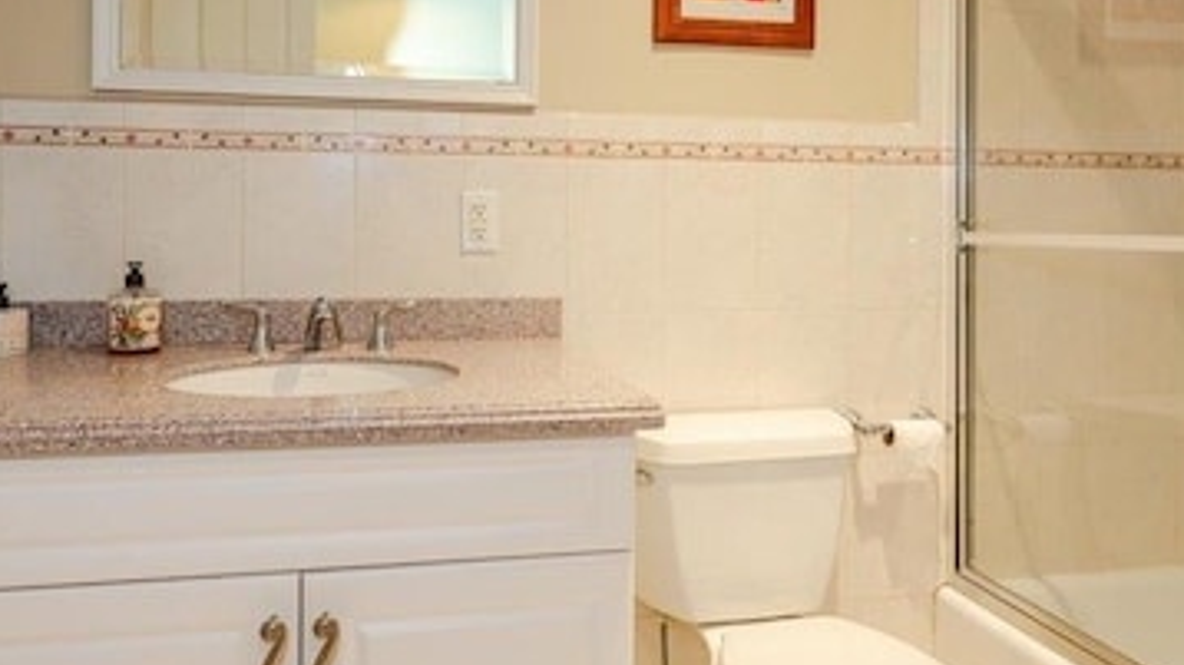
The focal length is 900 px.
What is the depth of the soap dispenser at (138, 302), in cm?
149.2
